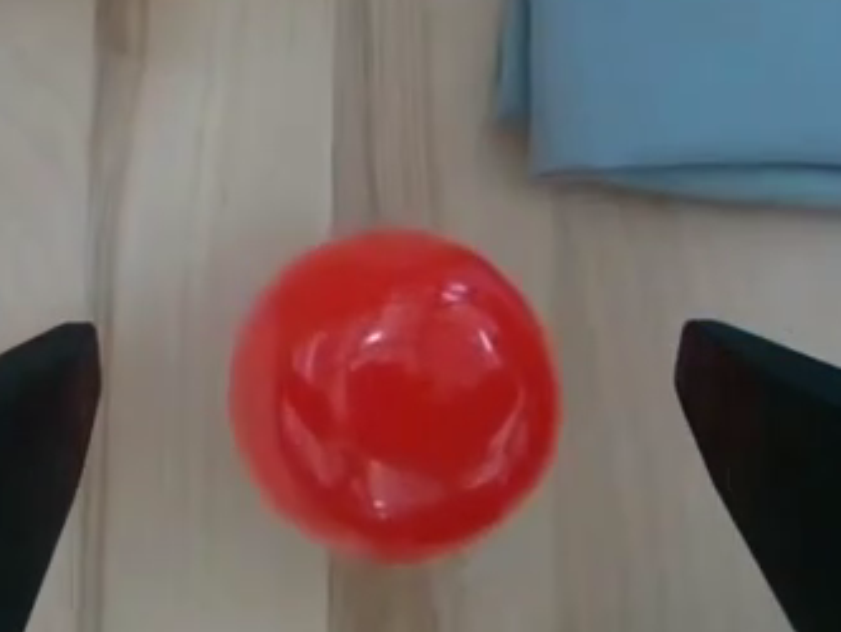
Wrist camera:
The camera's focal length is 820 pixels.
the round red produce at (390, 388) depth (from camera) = 5.0 inches
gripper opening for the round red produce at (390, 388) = 2.1 inches
